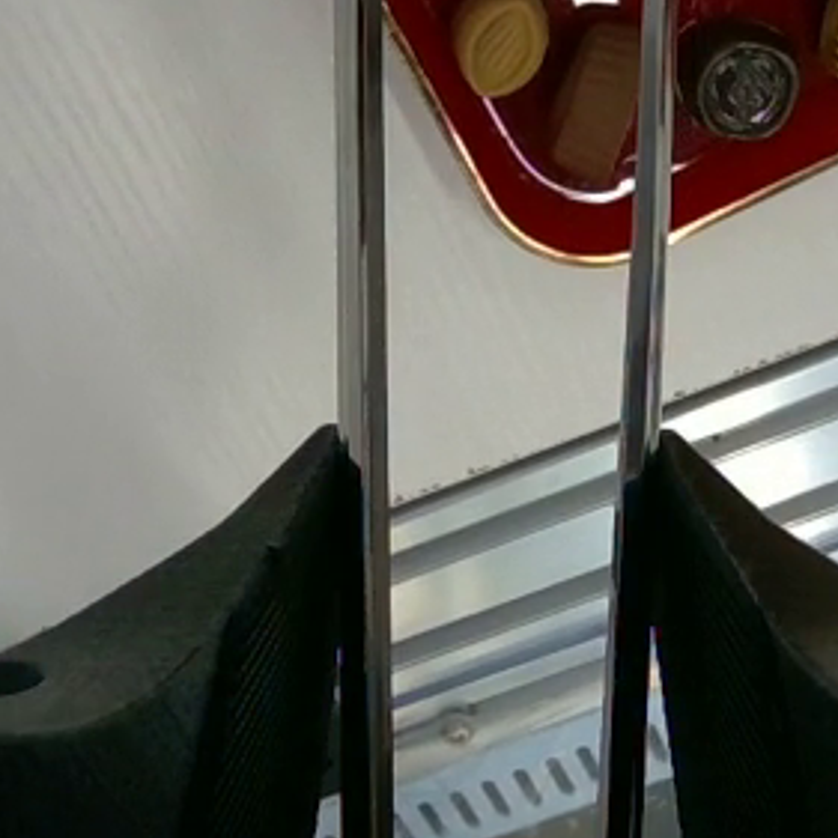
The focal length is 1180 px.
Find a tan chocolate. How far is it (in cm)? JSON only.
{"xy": [594, 108], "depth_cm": 25.6}
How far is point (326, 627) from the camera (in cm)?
11.2
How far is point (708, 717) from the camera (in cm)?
9.2
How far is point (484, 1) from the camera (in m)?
0.254
